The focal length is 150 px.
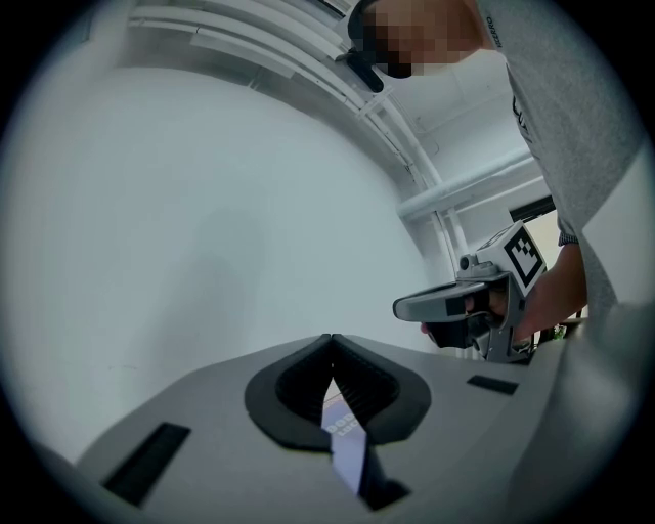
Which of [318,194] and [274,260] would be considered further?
[318,194]

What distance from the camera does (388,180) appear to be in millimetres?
1382

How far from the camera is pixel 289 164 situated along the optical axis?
26.09 inches

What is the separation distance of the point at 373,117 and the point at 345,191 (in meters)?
0.753

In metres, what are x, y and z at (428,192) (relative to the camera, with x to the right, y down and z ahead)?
(0.877, -0.572, 1.152)

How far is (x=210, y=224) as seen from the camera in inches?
15.53

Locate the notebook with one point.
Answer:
(347, 439)

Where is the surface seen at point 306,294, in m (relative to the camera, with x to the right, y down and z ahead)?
(-0.077, 0.130, 0.546)

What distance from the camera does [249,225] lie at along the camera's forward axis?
475mm

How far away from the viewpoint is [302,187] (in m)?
0.675

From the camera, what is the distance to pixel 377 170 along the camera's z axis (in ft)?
4.204

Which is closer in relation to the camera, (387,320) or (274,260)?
(274,260)

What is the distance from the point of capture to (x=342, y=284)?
26.46 inches

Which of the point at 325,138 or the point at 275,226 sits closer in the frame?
the point at 275,226

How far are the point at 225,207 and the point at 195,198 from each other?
0.101 m

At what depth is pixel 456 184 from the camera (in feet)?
3.181

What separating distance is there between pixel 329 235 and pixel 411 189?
131.2 centimetres

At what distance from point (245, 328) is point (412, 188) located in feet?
5.913
